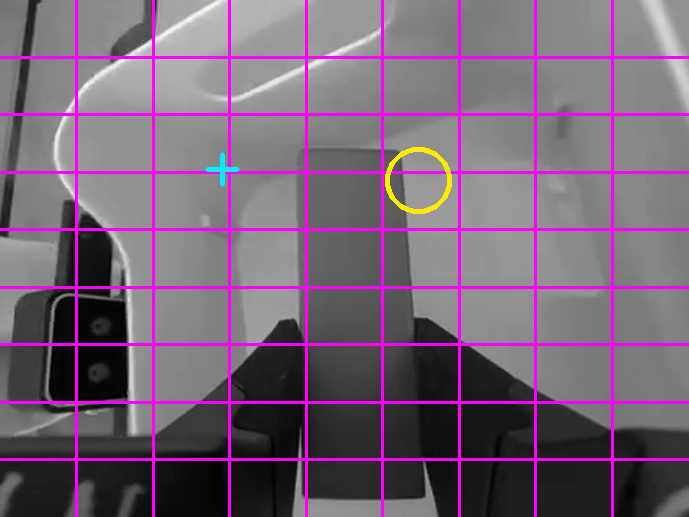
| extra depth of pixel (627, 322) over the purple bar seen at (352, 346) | 3 cm |
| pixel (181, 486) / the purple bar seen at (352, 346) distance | 7 cm |
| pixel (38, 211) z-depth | 157 cm |
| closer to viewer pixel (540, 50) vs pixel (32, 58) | pixel (540, 50) |
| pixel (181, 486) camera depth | 3 cm |
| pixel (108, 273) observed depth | 19 cm |
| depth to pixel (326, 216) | 11 cm |
